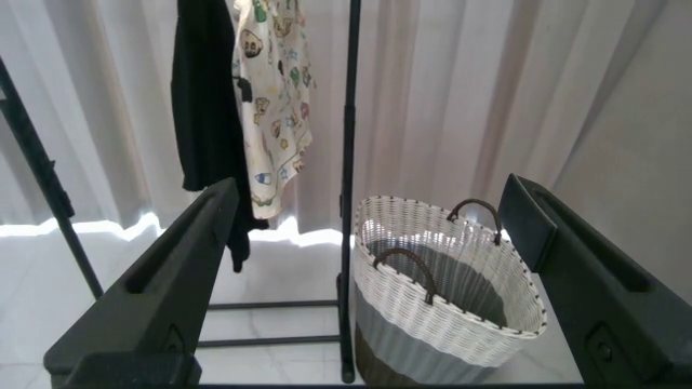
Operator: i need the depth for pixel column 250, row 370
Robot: about 1025 mm
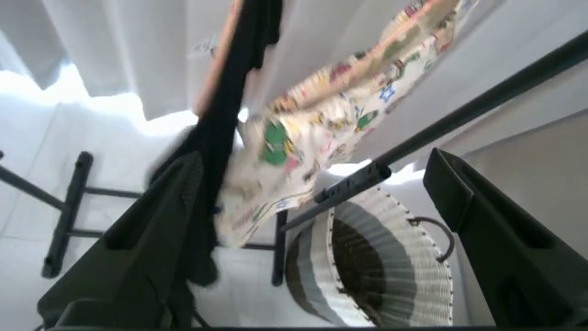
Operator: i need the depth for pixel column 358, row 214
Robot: about 987 mm
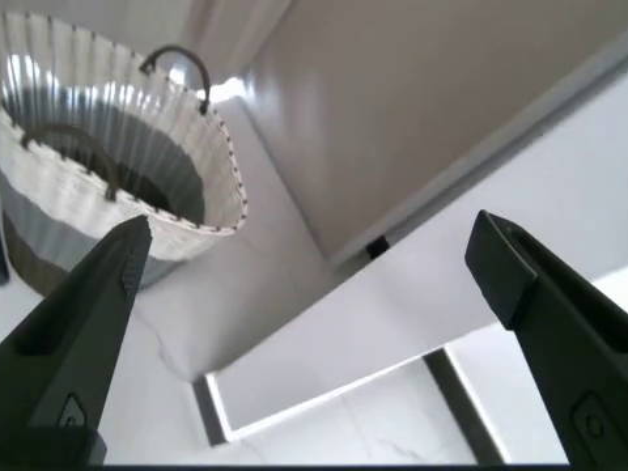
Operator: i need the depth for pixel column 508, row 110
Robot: about 1015 mm
